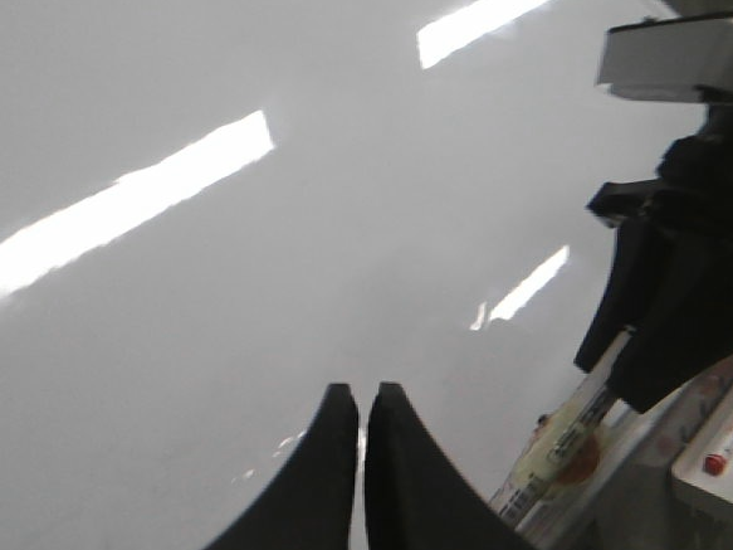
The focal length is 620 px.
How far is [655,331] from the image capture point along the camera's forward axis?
0.787ft

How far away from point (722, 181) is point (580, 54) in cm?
33.6

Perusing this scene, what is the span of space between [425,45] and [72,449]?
1.203 ft

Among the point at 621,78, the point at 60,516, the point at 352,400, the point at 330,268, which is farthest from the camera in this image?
the point at 330,268

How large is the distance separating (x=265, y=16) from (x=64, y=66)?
0.144 meters

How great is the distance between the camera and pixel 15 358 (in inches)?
12.03

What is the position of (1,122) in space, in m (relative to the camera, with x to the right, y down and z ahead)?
(-0.209, -0.087, 0.354)

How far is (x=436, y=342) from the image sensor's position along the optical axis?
1.241 feet

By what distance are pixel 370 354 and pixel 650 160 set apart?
303 millimetres

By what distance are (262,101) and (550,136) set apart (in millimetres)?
220

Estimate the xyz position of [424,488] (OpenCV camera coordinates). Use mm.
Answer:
(7, 27, 79)

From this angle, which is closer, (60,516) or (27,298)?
(60,516)

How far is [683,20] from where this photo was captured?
205mm

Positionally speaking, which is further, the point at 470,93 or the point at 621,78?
the point at 470,93

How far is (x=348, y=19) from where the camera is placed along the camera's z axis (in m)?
0.470

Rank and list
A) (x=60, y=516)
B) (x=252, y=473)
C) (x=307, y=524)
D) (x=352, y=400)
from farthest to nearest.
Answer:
(x=252, y=473), (x=60, y=516), (x=352, y=400), (x=307, y=524)

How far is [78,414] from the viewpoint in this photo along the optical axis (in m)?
0.303

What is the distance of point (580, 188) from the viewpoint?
0.466 meters

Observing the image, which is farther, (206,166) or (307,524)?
(206,166)

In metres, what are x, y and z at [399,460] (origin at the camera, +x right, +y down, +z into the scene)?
(0.004, 0.025, 0.086)

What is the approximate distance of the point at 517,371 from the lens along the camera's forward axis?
1.274 ft

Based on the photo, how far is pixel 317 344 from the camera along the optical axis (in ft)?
1.162

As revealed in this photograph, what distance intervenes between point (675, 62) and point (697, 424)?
465mm
